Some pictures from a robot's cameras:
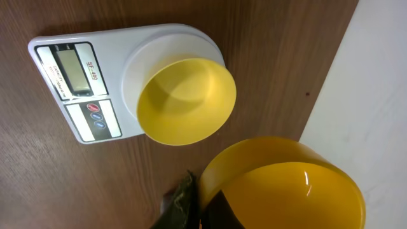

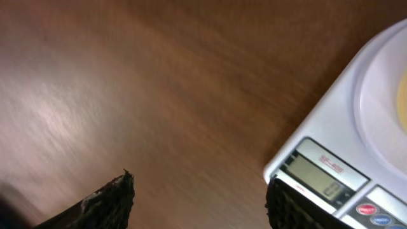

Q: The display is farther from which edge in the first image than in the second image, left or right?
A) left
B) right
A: B)
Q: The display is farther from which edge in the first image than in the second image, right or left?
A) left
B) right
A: B)
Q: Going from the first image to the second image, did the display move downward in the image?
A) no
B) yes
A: B)
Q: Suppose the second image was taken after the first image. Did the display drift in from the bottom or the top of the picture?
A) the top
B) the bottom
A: A)
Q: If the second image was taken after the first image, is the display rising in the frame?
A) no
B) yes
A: A)
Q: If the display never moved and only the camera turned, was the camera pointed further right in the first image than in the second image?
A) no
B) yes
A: B)
